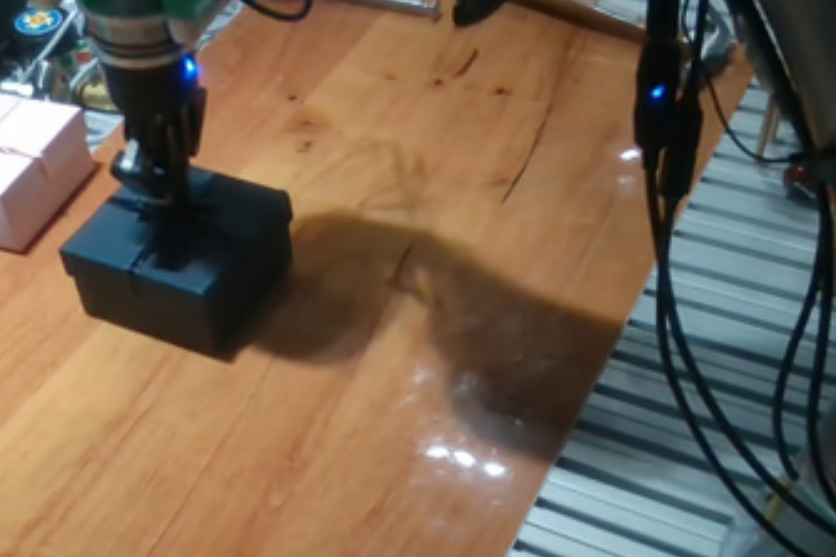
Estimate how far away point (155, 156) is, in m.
0.947
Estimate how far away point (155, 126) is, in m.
0.929
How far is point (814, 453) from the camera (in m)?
0.706
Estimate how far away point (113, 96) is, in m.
0.906
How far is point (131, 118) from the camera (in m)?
0.911
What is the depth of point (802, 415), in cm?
73.0
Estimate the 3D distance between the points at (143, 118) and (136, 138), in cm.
2.2
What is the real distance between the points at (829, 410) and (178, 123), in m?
0.564
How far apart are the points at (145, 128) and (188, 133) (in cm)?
6.3
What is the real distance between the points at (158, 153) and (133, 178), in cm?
3.9
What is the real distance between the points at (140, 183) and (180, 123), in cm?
6.7
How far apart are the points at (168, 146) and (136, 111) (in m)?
0.047
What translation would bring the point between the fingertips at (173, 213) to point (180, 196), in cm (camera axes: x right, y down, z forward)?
0.8, -1.5, -0.5
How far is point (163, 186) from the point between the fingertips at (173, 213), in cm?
5.5
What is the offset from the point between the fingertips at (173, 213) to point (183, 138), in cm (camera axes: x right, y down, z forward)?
1.9, -5.4, -5.8
